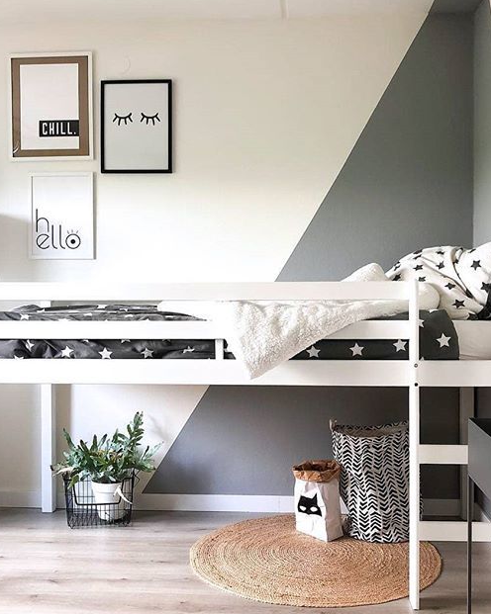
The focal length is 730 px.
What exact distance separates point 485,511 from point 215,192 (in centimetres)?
180

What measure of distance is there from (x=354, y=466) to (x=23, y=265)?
1.77 metres

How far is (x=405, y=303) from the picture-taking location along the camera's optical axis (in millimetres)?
2437

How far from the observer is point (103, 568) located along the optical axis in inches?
105

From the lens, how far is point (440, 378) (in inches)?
92.7

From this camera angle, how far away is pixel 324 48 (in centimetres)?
329

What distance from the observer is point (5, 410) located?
11.4 ft

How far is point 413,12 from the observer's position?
10.6 feet

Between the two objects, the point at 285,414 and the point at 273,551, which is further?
the point at 285,414

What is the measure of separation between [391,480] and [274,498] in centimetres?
68

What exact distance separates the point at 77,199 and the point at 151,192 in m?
0.35

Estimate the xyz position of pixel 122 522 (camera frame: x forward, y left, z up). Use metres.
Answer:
(3.17, 0.53, -0.93)

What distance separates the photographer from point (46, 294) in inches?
94.1

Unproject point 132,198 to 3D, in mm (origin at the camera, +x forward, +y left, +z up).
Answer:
(3384, 522, 502)

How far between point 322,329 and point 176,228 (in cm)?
128

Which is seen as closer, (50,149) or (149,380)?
(149,380)

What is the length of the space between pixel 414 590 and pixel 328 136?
1.94 m

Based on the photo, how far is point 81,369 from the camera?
2.45 meters

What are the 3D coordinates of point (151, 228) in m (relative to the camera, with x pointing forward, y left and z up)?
(3.38, 0.43, 0.36)

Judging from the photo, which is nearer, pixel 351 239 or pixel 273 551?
pixel 273 551

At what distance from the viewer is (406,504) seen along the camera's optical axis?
2877 millimetres
